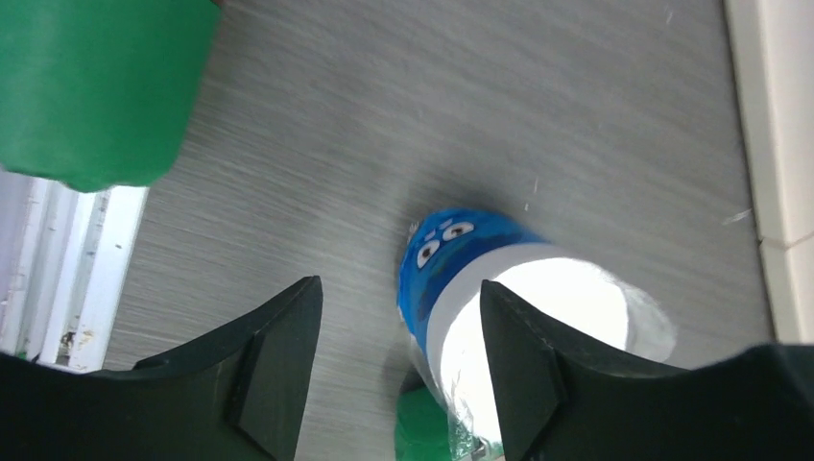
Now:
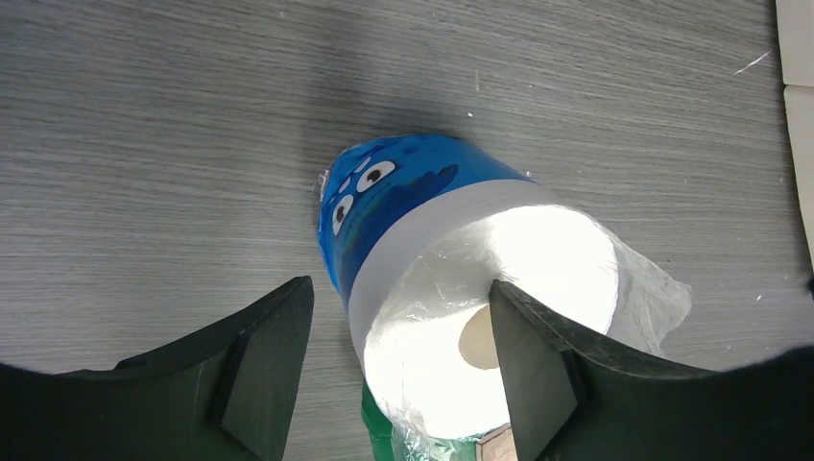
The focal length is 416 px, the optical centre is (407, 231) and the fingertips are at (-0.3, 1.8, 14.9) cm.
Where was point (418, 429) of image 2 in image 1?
[465, 427]
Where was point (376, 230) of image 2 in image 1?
[458, 264]
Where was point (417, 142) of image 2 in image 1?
[487, 217]
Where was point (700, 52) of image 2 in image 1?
[697, 201]
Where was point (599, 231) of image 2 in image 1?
[610, 282]
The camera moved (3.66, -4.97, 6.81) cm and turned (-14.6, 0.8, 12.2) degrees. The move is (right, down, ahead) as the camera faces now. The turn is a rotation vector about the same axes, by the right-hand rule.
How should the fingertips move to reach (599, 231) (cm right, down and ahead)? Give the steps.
In image 1: (610, 282)
Lens distortion: small
Corrected for the turn = (610, 282) rotated by (14.6, -0.8, -12.2) degrees = (601, 132)
Shift in y = 132 - 231 = -99 px
Pixels from centre = 132 - 231 = -99 px
Depth = (focal length * move down - pixels from centre * move ahead) / shift = (416 * (-4.97) - (-99) * 6.81) / (-99) = (-2067.52 - (-674.19)) / (-99) = -1393.33 / (-99) = 14.1 cm
Right of the camera = (x - centre x) * depth / focal length = (599 - 407) * 14.1 / 416 = 6.5 cm
Down from the camera = (y - centre y) * depth / focal length = (231 - 231) * 14.1 / 416 = 0.0 cm
Offset = (right, down, depth) - fingertips = (6.5, 0.0, 14.1) - (-0.3, 1.8, 14.9) = (6.8, -1.8, -0.8) cm
Would closing now pinch that exact spot? no
